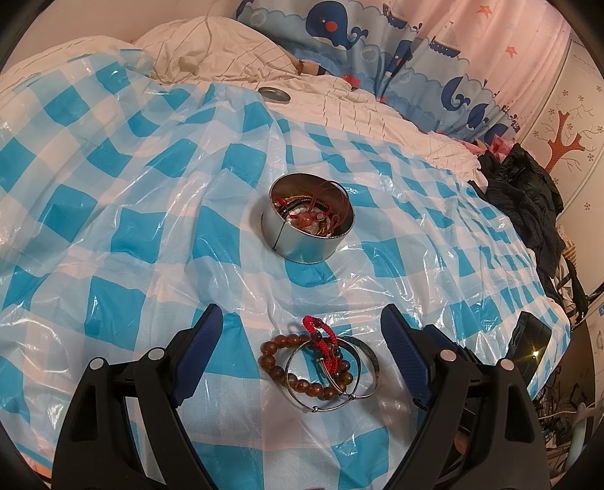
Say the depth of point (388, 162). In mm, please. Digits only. 469
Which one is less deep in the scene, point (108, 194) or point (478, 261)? point (108, 194)
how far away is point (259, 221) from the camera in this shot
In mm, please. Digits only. 262
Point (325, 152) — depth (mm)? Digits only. 424
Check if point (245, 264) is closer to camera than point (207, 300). No
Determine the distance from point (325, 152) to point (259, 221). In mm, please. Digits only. 243
